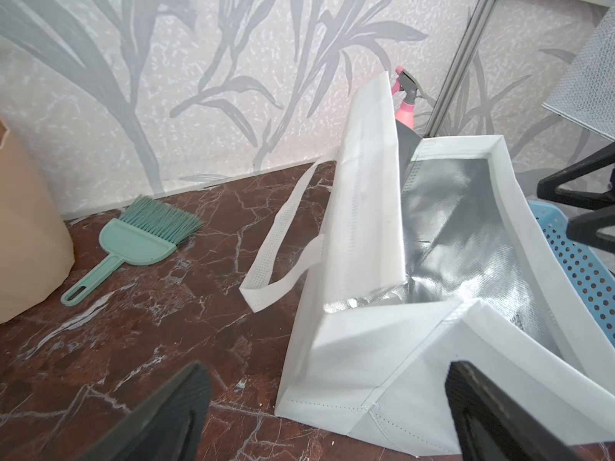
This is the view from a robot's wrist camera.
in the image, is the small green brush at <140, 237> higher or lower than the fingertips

higher

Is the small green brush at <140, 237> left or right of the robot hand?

left

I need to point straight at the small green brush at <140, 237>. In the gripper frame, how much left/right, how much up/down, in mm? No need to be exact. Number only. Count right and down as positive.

[-301, 112]

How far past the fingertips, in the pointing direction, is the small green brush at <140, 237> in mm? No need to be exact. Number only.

304

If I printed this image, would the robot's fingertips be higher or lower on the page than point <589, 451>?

higher

